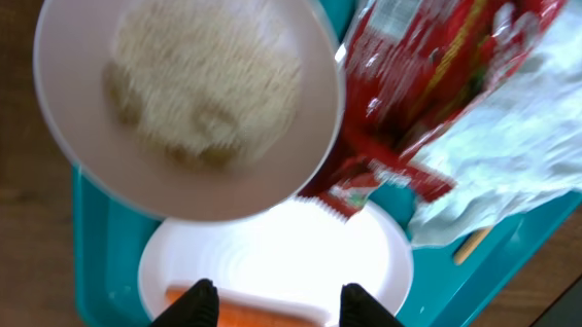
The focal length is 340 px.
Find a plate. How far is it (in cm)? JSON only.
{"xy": [280, 258], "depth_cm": 24.0}
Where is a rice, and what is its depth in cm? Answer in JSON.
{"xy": [202, 73], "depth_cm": 15.9}
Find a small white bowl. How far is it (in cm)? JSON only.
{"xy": [174, 192], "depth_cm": 17.0}
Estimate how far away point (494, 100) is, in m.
0.153
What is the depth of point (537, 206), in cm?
20.0
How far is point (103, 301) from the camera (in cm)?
25.3
